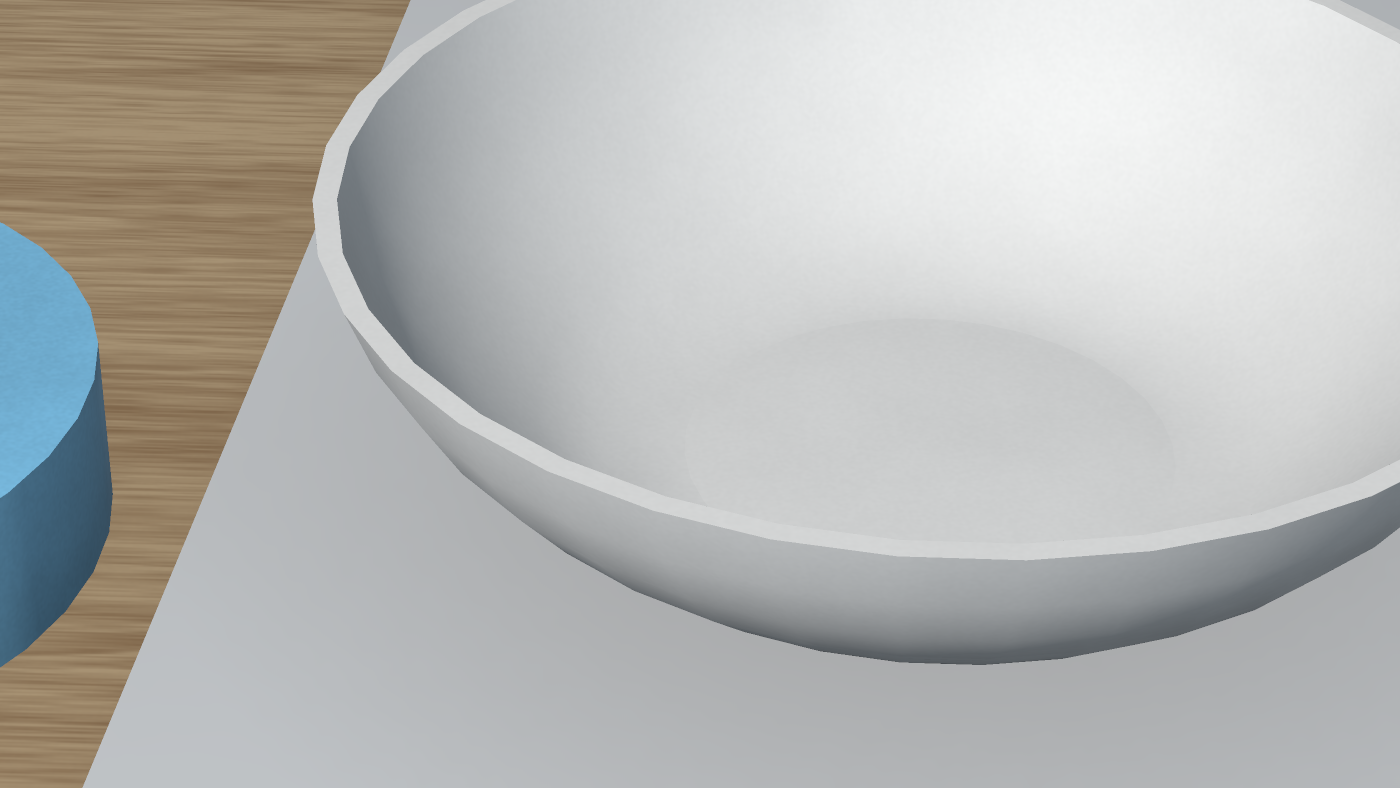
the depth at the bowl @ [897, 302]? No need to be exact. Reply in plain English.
It's about 485 mm away.
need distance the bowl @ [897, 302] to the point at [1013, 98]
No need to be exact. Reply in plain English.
Looks like 36 mm.
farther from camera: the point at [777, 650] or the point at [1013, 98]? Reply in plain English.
I think the point at [1013, 98].
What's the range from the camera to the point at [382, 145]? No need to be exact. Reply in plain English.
Roughly 451 mm from the viewpoint.
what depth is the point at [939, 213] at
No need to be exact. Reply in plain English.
494 mm.
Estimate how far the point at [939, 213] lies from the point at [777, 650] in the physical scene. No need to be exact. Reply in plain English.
It comes to 92 mm.
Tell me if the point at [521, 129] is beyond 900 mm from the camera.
no
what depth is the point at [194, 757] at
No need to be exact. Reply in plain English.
The point at [194, 757] sits about 408 mm away.
